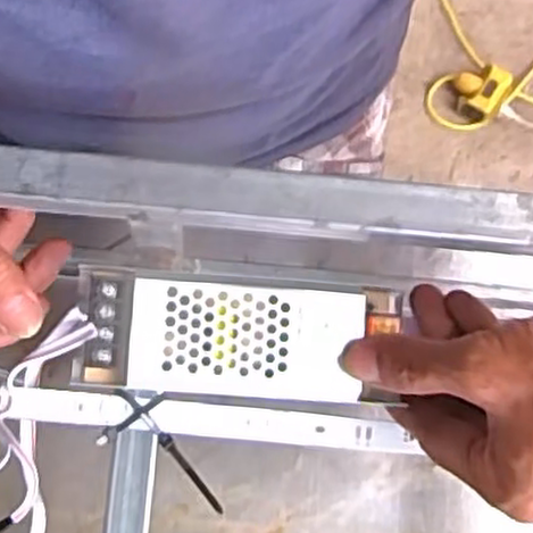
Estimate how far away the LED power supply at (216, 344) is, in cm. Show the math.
Edge pixels: (80, 302), (400, 327)
Actual span ≈ 14.3 cm
Apparent span = √((400 − 80)² + (327 − 302)²) = 321 px
Focal length ≈ 810 px
Depth = focal length × actual span / apparent span = 810 × 14.3 / 321 = 36.1 cm
